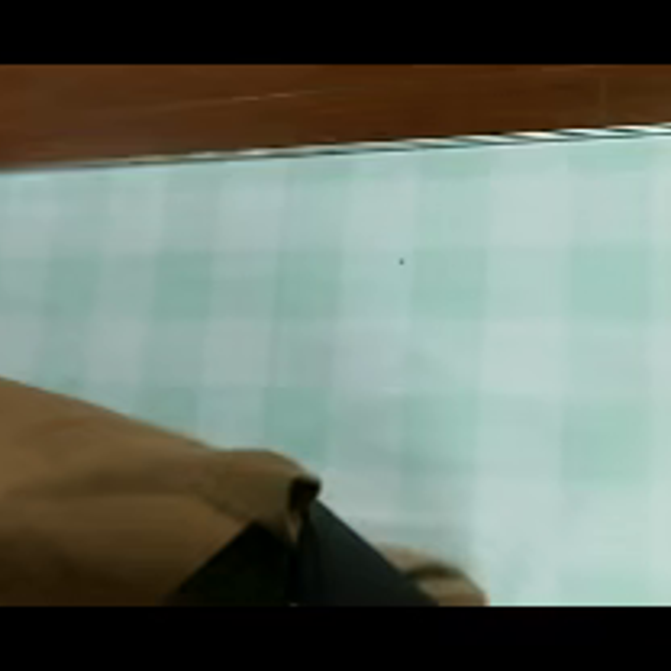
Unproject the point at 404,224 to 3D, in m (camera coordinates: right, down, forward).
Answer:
(0.038, -0.061, 0.413)

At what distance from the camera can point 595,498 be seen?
35.1 cm

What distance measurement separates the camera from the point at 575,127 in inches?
15.76

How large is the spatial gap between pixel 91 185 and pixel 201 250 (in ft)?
0.32

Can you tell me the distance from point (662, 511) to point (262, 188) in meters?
0.27

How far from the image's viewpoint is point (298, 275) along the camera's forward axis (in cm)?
42.2

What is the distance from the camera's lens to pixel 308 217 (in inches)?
16.93

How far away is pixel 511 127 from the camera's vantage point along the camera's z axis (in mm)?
411

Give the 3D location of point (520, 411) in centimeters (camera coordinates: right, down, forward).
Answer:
(9.1, 3.8, 37.0)

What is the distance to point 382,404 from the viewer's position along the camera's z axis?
39.0 centimetres

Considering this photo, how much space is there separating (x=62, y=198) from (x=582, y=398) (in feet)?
1.12

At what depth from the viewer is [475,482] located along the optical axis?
367 mm

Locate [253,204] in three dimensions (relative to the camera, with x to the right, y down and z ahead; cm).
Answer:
(-4.9, -7.7, 44.1)

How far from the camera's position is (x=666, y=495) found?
0.34m

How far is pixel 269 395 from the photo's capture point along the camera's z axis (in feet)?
1.34

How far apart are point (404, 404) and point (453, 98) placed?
17.3 cm

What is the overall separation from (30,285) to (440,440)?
28.1 centimetres

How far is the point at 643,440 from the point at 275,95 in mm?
282
